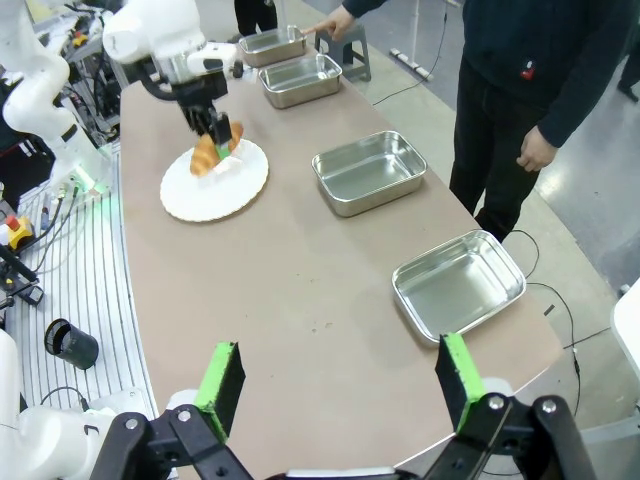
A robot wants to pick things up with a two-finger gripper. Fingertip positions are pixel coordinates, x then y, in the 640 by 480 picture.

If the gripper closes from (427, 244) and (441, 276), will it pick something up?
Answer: Yes

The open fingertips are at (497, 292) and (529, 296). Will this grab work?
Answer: Yes

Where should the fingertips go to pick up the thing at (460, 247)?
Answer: [[442, 272], [452, 236]]

